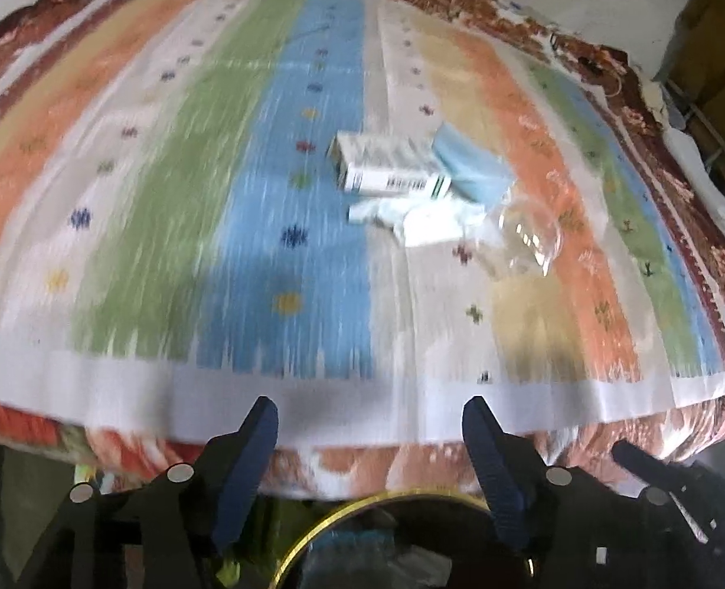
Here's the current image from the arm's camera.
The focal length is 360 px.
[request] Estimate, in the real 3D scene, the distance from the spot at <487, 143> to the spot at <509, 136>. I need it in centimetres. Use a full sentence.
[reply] The distance separating the spot at <487, 143> and the spot at <509, 136> is roughly 6.3 centimetres.
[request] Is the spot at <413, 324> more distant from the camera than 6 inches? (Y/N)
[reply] Y
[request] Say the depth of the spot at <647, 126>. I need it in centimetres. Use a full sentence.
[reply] The z-distance from the camera to the spot at <647, 126> is 77.0 centimetres.
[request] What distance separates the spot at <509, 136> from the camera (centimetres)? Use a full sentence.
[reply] The spot at <509, 136> is at a depth of 44.9 centimetres.
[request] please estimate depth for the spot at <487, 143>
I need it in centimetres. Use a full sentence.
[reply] The spot at <487, 143> appears at a camera distance of 42.0 centimetres.
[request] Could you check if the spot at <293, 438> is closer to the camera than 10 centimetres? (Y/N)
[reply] N
